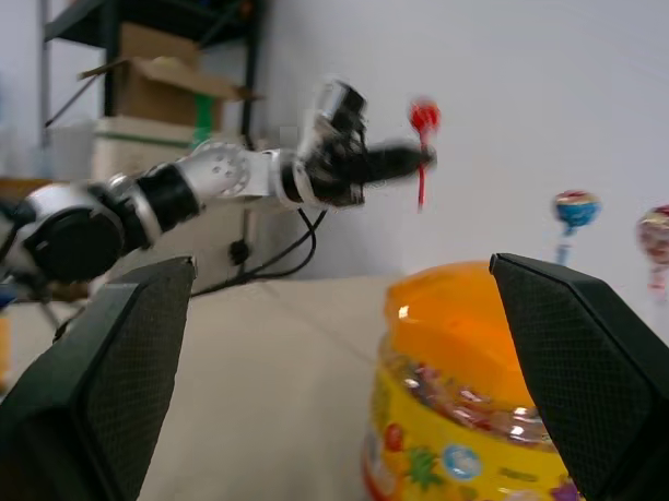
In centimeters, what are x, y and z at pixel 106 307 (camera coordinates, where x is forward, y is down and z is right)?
(7.0, 0.9, -3.8)

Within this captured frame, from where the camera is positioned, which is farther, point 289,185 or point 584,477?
point 289,185

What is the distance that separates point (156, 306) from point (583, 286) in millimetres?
75

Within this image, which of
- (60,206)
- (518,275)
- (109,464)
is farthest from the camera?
(60,206)

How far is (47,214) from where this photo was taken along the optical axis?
29.7 centimetres

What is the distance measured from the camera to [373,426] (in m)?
0.30

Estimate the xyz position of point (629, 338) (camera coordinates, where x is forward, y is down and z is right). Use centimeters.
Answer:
(6.4, 1.3, 4.3)

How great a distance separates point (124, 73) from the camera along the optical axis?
37.15 inches

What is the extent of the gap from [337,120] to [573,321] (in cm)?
33.4

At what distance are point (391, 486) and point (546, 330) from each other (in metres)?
0.23

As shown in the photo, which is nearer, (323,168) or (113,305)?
(113,305)

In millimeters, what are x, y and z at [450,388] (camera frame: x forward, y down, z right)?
(236, 75, 64)

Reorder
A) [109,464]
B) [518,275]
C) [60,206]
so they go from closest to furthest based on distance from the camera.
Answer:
[109,464] → [518,275] → [60,206]

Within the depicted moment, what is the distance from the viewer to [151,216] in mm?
351

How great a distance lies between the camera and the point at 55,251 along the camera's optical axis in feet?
0.98

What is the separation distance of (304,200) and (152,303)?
0.35 metres

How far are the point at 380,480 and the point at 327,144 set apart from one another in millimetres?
269

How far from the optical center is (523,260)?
0.09m

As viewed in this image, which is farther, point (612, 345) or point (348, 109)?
point (348, 109)

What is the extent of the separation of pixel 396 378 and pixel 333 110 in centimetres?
23.3

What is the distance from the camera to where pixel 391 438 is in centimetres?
26.7

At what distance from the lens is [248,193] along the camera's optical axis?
0.41 metres

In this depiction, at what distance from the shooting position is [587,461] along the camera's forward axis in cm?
6.9
